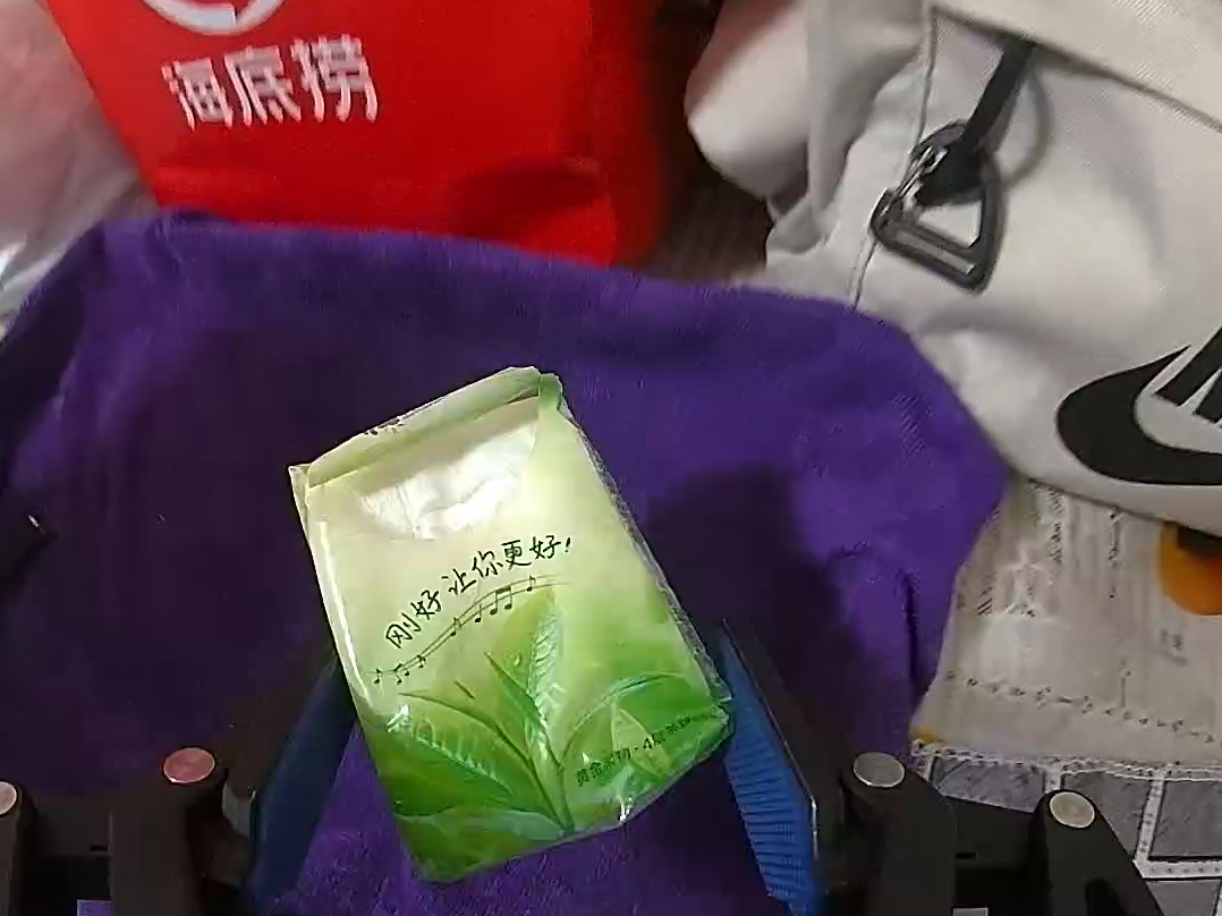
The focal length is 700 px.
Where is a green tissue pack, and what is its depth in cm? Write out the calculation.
Location: (510, 622)
Edges: (349, 695), (651, 555)
Apparent size = √((651 − 349)² + (695 − 555)²) = 333 px
Real size ≈ 4.9 cm
Distance from the camera = focal length × real size ÷ apparent size = 700 × 4.9 ÷ 333 = 10.3 cm
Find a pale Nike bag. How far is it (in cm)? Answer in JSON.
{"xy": [1088, 135], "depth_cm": 10.6}
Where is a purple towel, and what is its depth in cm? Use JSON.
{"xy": [408, 384], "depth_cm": 22.1}
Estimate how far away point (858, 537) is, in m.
0.147
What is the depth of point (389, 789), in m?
0.089
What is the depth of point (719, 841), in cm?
13.5
